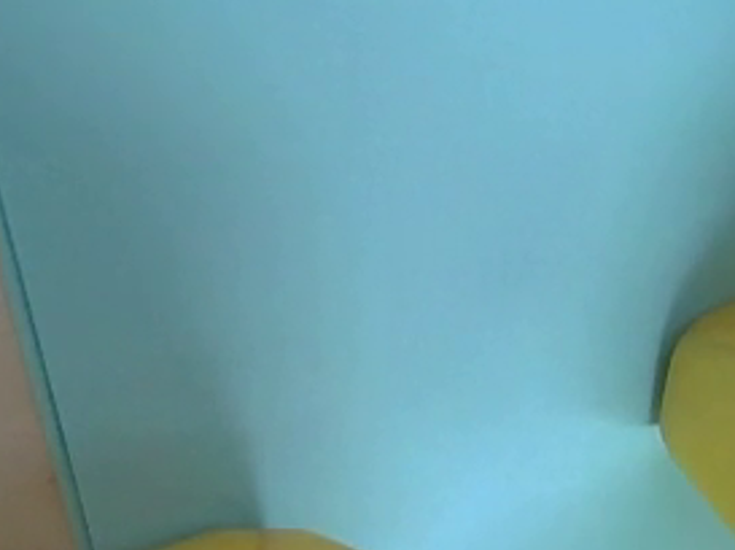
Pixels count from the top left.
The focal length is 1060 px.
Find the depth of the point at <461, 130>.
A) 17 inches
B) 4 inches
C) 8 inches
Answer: B) 4 inches
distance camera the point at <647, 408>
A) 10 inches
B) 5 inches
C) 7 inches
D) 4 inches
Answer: B) 5 inches
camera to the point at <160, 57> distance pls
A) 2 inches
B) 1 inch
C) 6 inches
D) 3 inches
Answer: D) 3 inches
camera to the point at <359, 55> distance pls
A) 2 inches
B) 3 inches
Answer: B) 3 inches
